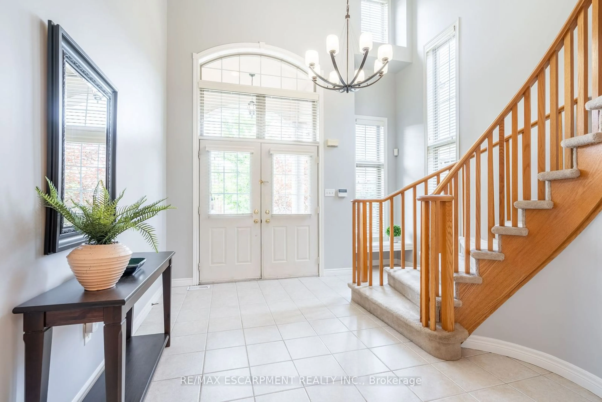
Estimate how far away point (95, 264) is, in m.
1.29
